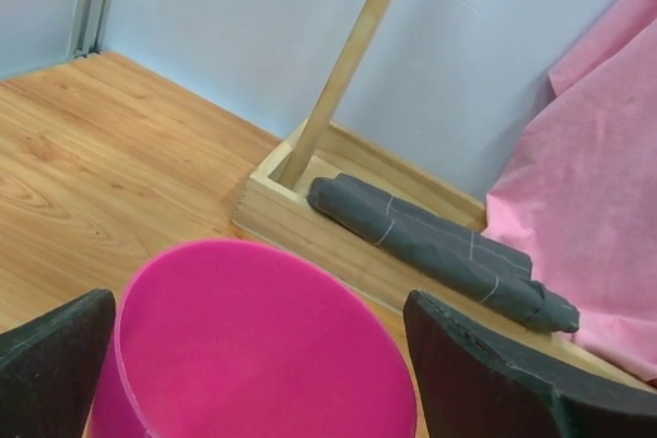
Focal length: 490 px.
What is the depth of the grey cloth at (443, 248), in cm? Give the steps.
True size ~ 24.4 cm
Edge pixels: (312, 183), (578, 316)
Size in pixels = sqrt((578 - 312)**2 + (316 - 183)**2) = 297 px
Depth = focal length * true size / size in pixels = 490 * 24.4 / 297 = 40.3 cm
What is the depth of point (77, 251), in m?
0.357
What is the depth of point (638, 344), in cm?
46.6
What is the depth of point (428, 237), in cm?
41.6
